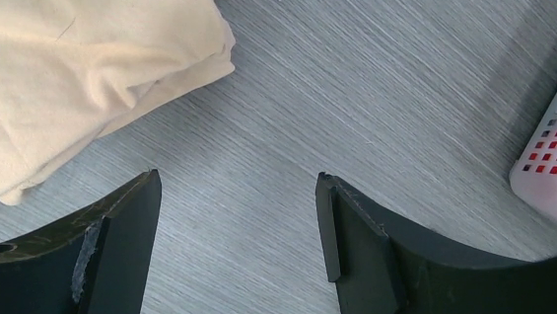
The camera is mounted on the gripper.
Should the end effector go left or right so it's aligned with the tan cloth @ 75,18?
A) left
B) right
A
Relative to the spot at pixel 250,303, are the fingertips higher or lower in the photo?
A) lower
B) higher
B
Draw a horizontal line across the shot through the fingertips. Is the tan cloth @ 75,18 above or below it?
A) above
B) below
A
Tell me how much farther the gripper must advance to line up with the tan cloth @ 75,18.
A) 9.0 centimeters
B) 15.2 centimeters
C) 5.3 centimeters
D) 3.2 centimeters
A
